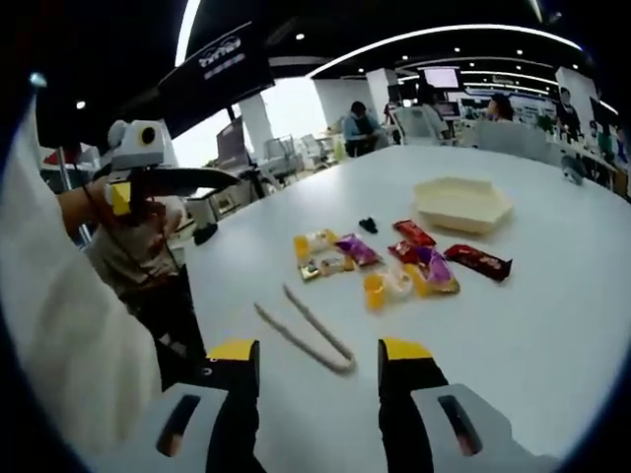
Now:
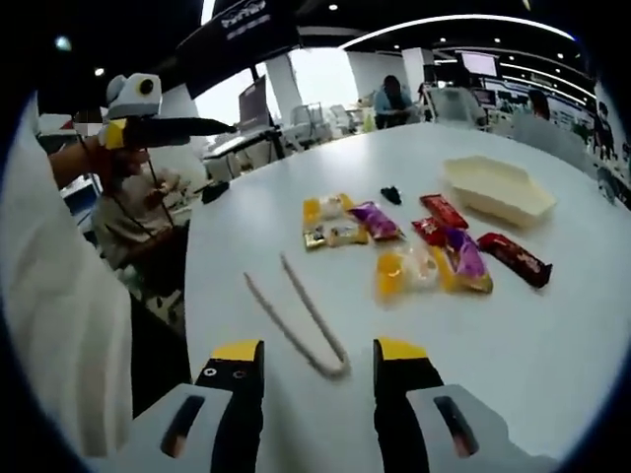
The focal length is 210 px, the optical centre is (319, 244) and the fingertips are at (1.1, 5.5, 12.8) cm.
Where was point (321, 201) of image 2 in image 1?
[309, 238]
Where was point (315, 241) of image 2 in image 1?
[311, 273]
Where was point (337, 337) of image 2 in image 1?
[343, 342]
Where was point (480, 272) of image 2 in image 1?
[447, 278]
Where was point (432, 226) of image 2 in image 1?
[405, 247]
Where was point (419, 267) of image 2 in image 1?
[397, 282]
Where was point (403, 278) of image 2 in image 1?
[386, 292]
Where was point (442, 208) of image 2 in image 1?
[411, 231]
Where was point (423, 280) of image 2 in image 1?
[401, 291]
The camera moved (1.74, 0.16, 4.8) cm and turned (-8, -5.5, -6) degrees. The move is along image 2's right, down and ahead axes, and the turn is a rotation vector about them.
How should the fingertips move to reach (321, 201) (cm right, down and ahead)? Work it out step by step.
Same point in image 1: (309, 238)
Lens distortion: too large to triangulate
Depth ≈ 27.8 cm
Right of the camera ≈ 0.4 cm
Down from the camera ≈ -5.8 cm
Offset = (right, down, depth) - fingertips = (0.4, -5.8, 27.8) - (1.1, 5.5, 12.8) = (-0.7, -11.3, 15.0) cm
If I closed now, would that point be between the fingertips? no
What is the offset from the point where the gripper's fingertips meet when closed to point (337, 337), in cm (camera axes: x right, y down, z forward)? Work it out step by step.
Same point in image 1: (343, 342)
Lens distortion: too large to triangulate
Depth ≈ 14.6 cm
Right of the camera ≈ 1.4 cm
Down from the camera ≈ 7.0 cm
Offset = (right, down, depth) - fingertips = (1.4, 7.0, 14.6) - (1.1, 5.5, 12.8) = (0.3, 1.5, 1.8) cm
If I closed now, would that point be between the fingertips? no
